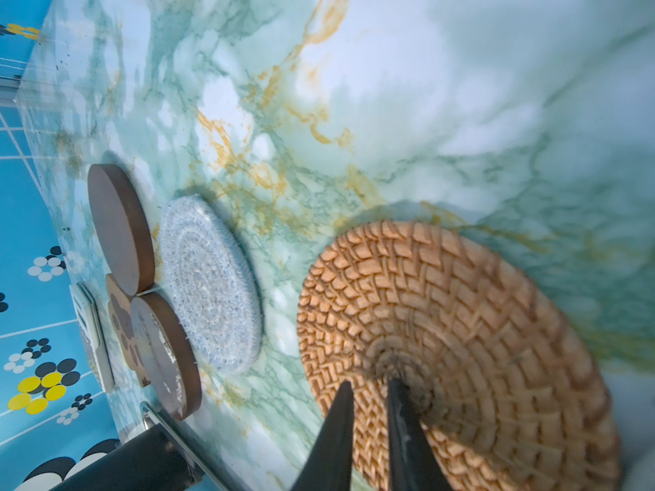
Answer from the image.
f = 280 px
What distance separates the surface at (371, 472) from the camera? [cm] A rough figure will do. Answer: 11 centimeters
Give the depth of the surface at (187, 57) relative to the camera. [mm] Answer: 146 millimeters
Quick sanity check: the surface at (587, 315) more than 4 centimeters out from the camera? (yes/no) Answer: yes
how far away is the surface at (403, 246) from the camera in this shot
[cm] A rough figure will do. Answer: 8 centimeters
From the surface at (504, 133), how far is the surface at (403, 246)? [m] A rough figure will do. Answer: 0.04 meters
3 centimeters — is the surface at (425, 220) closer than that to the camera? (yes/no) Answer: no
